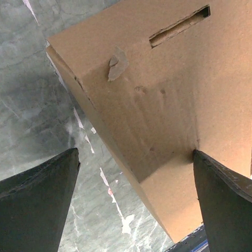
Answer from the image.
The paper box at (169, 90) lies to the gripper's right.
